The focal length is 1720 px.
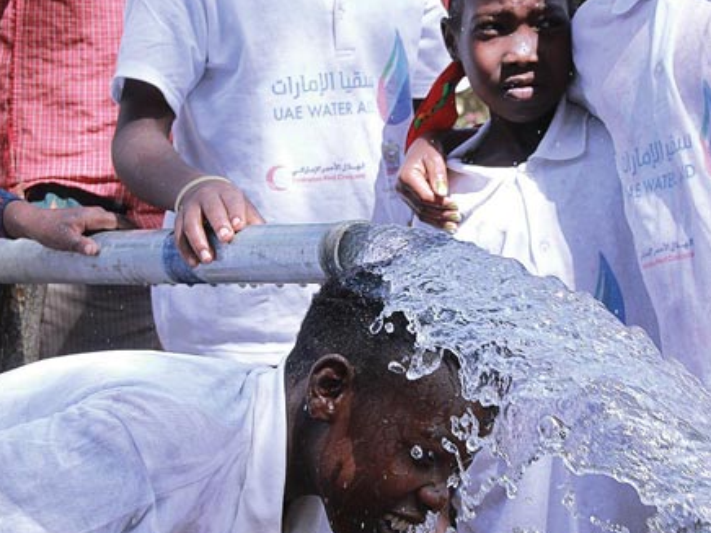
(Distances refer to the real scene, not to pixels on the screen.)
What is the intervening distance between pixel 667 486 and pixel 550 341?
289mm

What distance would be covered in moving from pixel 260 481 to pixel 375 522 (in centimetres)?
19

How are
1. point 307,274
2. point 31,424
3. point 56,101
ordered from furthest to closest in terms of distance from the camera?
1. point 56,101
2. point 307,274
3. point 31,424

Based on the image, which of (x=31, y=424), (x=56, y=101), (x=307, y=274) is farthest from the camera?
(x=56, y=101)

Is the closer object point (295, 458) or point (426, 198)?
point (295, 458)

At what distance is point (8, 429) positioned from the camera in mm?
2488

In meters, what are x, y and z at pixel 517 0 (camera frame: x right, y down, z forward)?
(0.32, -0.52, 3.35)

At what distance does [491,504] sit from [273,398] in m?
0.62

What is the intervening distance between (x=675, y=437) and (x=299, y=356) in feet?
1.97

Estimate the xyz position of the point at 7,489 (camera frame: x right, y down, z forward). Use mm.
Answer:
(-480, 308, 2393)

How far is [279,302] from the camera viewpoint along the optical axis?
363 centimetres

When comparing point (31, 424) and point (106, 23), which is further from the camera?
point (106, 23)

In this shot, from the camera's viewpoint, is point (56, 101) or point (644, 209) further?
point (56, 101)

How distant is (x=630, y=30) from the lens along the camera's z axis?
127 inches

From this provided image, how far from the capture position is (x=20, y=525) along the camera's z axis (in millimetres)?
2393

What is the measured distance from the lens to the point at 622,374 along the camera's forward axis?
2.62m

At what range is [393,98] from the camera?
3774 millimetres

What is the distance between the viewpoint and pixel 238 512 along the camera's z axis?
263 cm

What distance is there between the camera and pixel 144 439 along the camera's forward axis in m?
2.45

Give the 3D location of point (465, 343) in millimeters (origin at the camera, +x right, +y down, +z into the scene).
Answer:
(164, 114, 2562)

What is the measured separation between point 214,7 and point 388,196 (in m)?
0.54

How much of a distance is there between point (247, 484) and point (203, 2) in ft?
4.53

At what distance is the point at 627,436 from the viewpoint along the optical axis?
2.63 metres
